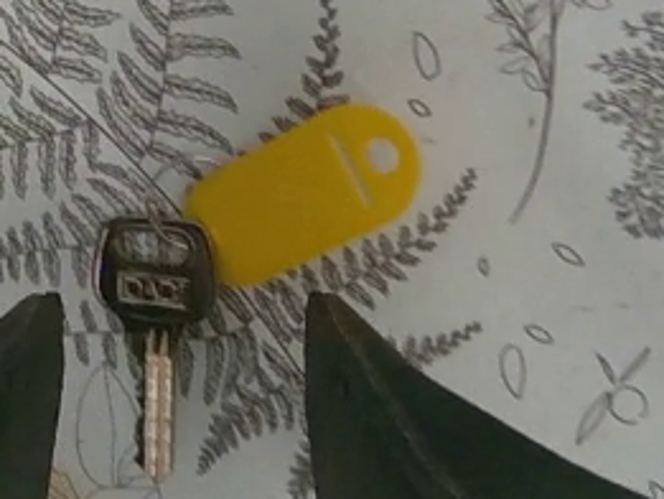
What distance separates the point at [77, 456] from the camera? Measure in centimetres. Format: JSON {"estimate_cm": 19.9}
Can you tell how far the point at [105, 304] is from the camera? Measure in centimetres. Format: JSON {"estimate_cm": 19.1}
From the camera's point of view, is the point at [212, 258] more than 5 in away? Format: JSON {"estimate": true}
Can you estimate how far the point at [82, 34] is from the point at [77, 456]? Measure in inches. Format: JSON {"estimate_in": 3.3}
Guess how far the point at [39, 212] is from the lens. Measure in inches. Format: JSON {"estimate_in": 7.5}
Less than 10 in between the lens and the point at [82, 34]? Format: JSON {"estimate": true}
